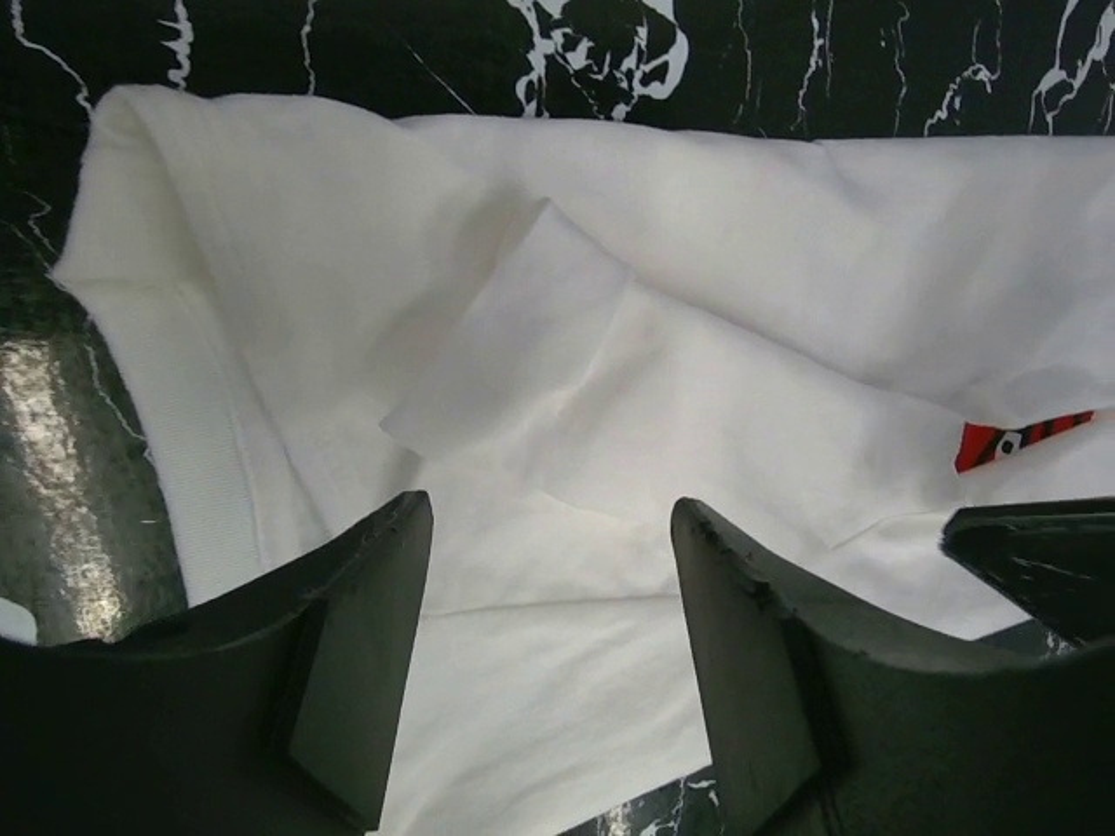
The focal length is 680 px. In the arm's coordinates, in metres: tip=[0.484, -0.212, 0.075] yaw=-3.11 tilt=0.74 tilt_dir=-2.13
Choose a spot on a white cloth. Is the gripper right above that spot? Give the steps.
White cloth: pixel (763, 330)
Going straight down, the gripper lands at: (477, 453)
Gap right in the picture ~ 0.104 m
Gap up in the picture ~ 0.029 m
Picture right, in the arm's axes = (cos(yaw), sin(yaw)) = (cos(-3.11), sin(-3.11)) = (-1.000, -0.032)
Picture up, in the arm's axes = (-sin(yaw), cos(yaw)) = (0.032, -1.000)
Move = gap right * picture right + gap up * picture up = 0.104 * (-1.000, -0.032) + 0.029 * (0.032, -1.000) = (-0.103, -0.032) m
Target = tip + move = (0.484, -0.212) + (-0.103, -0.032) = (0.381, -0.244) m
Length of the move = sqrt((-0.103)**2 + (-0.032)**2) = 0.108 m
Lined up (within 0.02 m)? 0.108 >= 0.02, so no
